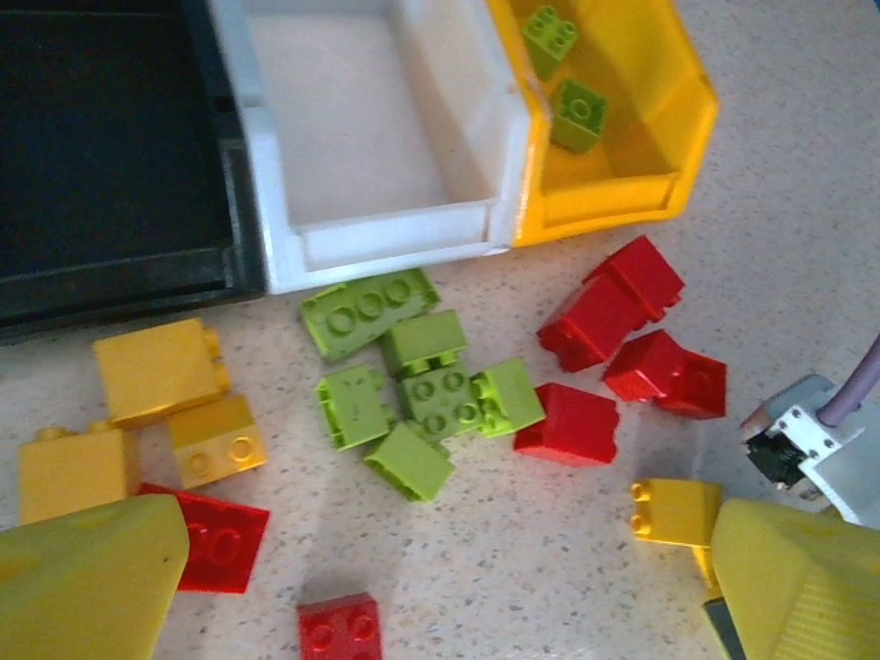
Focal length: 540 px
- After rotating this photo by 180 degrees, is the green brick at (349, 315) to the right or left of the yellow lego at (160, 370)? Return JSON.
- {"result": "left"}
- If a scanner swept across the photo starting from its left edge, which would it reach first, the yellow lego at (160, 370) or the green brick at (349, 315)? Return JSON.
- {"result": "the yellow lego"}
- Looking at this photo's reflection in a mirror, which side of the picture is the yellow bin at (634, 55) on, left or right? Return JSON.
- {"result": "left"}
